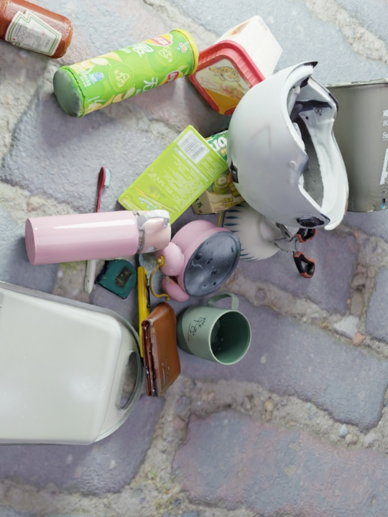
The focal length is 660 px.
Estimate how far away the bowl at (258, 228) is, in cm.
111.2
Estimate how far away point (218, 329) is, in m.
0.998
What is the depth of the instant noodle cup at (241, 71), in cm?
105.0
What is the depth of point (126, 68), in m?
0.918
